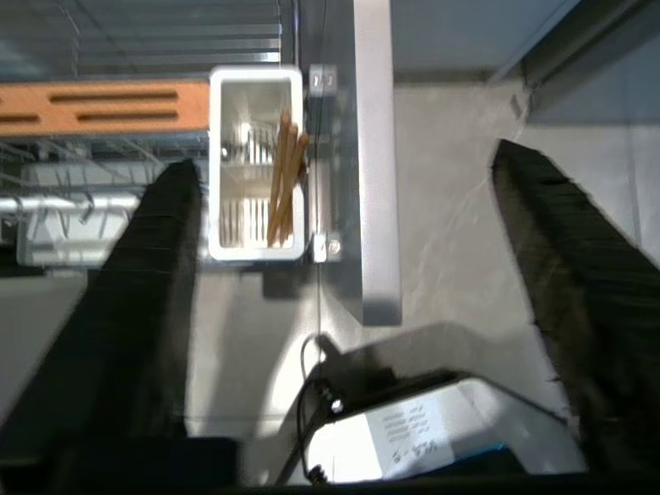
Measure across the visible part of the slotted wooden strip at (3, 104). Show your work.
True size ≈ 4.6 cm
Edges: (3, 84), (4, 136)
Size in the image = √((4 − 3)² + (136 − 84)²) = 52 px
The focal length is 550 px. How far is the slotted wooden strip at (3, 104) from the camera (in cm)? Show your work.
Distance from the camera = focal length × true size ÷ size in the image = 550 × 4.6 ÷ 52 = 48.7 cm
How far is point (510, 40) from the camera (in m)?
0.84
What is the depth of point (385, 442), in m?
0.73
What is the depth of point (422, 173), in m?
1.02
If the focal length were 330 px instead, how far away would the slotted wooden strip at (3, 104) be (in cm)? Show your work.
Distance from the camera = focal length × true size ÷ size in the image = 330 × 4.6 ÷ 52 = 29.2 cm
